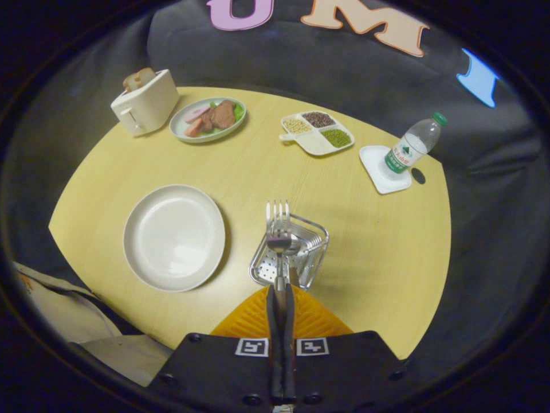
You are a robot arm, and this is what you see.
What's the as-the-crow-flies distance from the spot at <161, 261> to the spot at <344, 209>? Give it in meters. 0.372 m
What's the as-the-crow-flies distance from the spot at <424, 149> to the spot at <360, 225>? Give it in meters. 0.226 m
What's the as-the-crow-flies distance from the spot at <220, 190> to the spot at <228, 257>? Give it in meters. 0.151 m
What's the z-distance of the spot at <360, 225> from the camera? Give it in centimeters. 34.3 cm
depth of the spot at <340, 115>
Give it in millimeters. 507 mm
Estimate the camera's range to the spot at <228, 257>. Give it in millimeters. 309 mm
